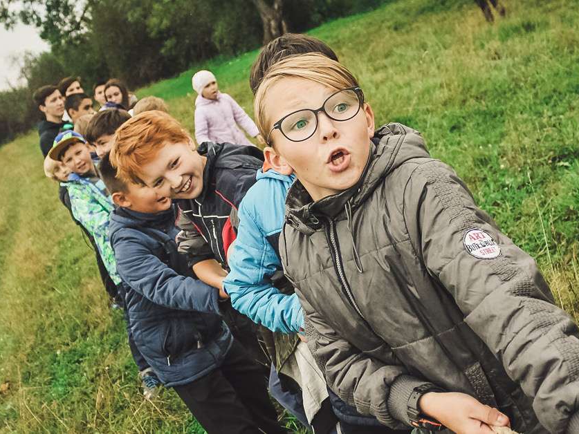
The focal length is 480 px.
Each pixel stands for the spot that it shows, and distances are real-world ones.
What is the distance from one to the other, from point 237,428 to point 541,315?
7.56ft

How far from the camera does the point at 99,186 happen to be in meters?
4.34

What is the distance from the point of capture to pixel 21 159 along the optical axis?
26.7m

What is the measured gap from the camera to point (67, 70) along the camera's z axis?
44.3 metres

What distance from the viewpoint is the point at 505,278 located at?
99 centimetres

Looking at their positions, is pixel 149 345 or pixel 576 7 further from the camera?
pixel 576 7

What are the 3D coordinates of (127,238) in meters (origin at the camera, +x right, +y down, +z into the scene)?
(-0.94, 0.12, 2.88)

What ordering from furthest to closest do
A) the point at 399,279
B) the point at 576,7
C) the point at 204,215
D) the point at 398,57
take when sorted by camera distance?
the point at 398,57, the point at 576,7, the point at 204,215, the point at 399,279

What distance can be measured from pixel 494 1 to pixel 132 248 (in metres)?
9.14

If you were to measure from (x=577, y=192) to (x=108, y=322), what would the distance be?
491cm

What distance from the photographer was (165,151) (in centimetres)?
258

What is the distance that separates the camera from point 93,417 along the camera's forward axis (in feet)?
13.2

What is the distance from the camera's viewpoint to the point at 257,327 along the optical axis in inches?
106

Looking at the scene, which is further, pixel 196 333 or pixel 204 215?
pixel 196 333

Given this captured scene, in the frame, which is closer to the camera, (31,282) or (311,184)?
(311,184)

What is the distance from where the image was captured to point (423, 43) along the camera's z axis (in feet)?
31.5

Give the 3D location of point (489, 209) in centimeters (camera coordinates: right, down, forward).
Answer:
(171, -7, 392)

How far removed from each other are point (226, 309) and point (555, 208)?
260cm

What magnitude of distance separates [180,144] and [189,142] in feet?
0.29

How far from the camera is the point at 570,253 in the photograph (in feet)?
10.1

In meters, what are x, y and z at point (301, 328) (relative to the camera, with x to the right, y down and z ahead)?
(0.05, 0.46, 1.95)

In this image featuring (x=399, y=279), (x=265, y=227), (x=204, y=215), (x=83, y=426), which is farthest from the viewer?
(x=83, y=426)

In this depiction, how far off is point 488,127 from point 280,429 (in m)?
3.94
